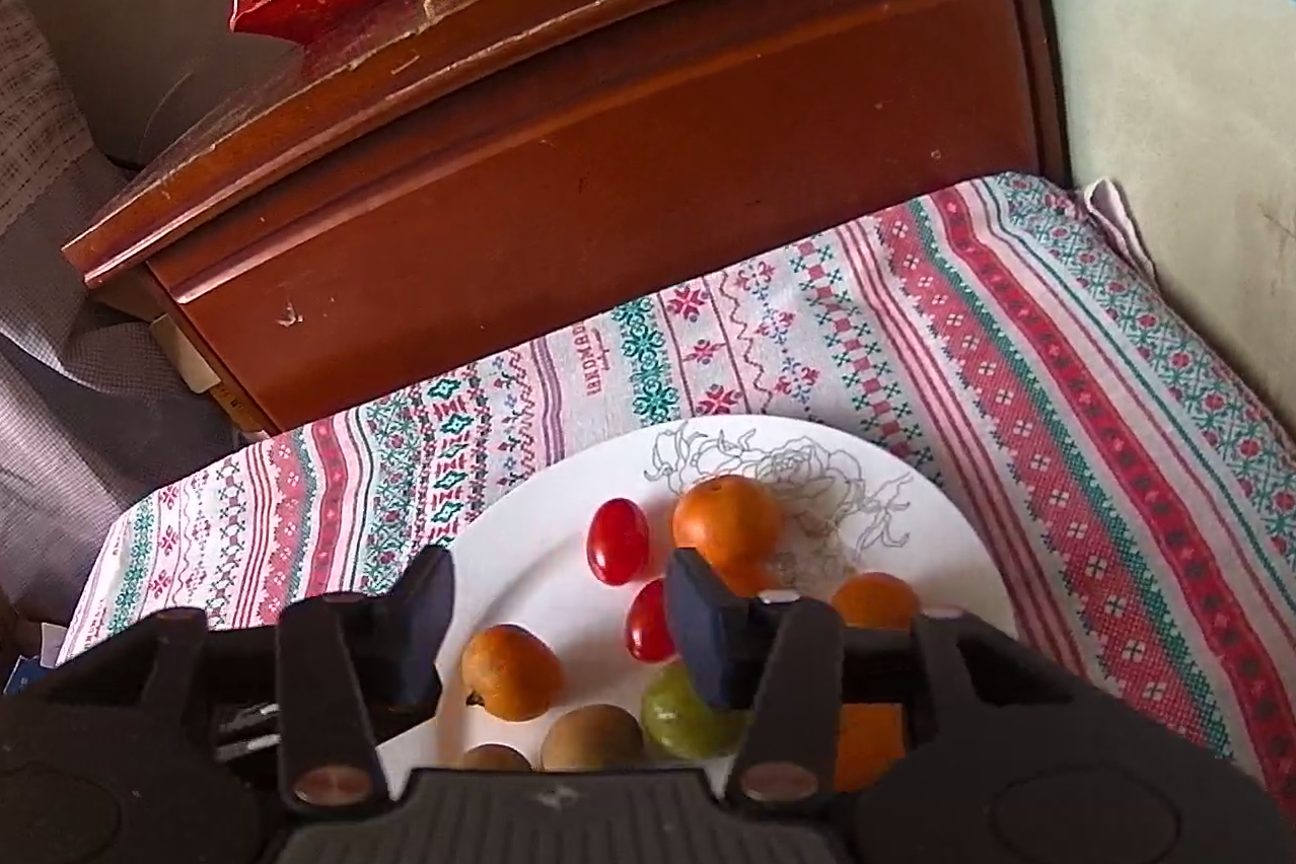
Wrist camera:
1. The red cherry tomato at column 619, row 534, length end to end? Roughly is fine.
29 mm
2. width of the red cherry tomato at column 619, row 534? Roughly is fine.
21 mm
3. Where along the depth axis is the red cherry tomato at column 619, row 534, counting from the camera? Roughly is fine.
245 mm
4. How far does the camera sit from the orange fruit at column 512, row 671? Roughly is fine.
212 mm
5. What's the depth to the white plate? Roughly is fine.
222 mm
6. Distance, the orange fruit at column 512, row 671 to the red cherry tomato at column 619, row 534? Roughly is fine.
59 mm
